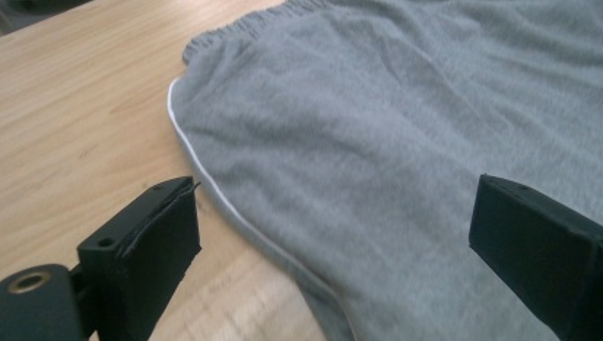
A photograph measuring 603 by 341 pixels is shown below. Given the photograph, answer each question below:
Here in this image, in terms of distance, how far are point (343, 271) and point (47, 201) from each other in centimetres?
19.0

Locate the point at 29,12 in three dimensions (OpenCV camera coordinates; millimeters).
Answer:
(-1274, -743, 1475)

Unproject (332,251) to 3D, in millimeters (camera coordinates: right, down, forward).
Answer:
(16, 42, 162)

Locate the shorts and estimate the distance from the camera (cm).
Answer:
[399,136], 18.1 cm

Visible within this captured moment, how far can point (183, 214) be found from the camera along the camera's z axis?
0.09 metres

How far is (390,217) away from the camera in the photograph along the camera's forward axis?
17.1 centimetres

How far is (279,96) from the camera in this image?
0.19 meters

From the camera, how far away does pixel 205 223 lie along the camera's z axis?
0.18 meters

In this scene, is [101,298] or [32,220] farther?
[32,220]

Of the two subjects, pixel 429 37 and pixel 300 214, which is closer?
pixel 300 214

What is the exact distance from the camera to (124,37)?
0.30m

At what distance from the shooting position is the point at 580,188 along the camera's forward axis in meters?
0.19

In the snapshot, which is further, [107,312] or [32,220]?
[32,220]

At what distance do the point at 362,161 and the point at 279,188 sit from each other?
4.9cm

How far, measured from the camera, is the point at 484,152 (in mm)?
204

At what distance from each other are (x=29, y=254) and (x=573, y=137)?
0.34 metres

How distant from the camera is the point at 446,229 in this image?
0.547 feet

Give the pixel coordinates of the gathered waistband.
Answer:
(246,26)

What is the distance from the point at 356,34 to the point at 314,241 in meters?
0.16
